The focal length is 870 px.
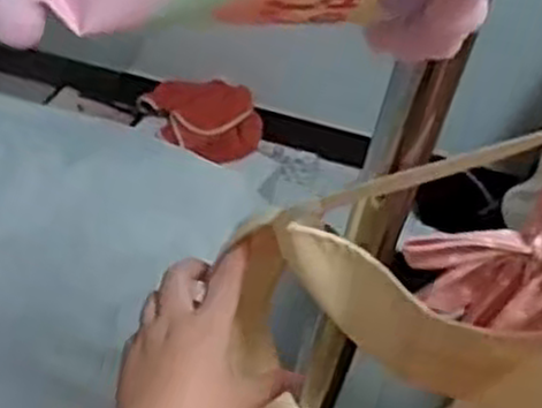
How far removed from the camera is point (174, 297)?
1.636 feet

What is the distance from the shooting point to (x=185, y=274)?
511mm

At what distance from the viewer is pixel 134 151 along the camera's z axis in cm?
122.8

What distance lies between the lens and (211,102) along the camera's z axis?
1636mm

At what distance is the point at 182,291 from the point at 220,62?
125.5cm

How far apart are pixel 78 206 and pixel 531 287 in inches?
31.54

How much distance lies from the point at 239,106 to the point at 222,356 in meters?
1.206

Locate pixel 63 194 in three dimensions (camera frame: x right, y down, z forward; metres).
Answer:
(-0.281, -0.014, 1.167)

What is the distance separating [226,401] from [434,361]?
11.6 centimetres

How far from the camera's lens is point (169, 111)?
164.8cm

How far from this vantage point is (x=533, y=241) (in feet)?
1.462

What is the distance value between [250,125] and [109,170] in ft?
1.745

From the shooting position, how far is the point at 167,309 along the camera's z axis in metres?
0.494

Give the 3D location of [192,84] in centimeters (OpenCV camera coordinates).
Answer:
(-14.9, -22.4, 166.2)

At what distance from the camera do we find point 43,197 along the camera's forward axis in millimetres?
1155

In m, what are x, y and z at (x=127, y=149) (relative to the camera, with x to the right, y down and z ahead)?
(-0.202, -0.077, 1.221)

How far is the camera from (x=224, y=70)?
5.611 feet

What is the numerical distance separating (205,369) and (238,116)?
1213 millimetres
